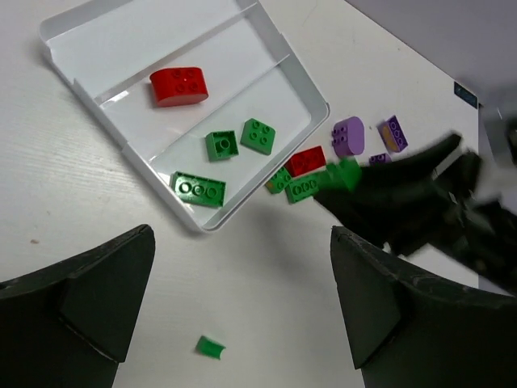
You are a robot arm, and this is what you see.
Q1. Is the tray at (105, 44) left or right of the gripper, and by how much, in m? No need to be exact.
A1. The arm's lateral step to align the jaws with the tray at (105, 44) is 0.16 metres to the left.

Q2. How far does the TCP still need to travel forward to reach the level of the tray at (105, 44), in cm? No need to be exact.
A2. Depth-wise, along the approach, the tray at (105, 44) lies in front of the fingers by 27 centimetres.

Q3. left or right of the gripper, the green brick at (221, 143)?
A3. Relative to my fingers, the green brick at (221, 143) is on my left.

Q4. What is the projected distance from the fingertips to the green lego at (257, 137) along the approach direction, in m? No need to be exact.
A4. The green lego at (257, 137) lies ahead of the gripper tips, along the gripper axis, by 0.24 metres.

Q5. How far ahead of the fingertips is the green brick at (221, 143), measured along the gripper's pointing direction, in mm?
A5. Projected onto the approach axis, the distance from the fingertips to the green brick at (221, 143) comes to 224 millimetres.

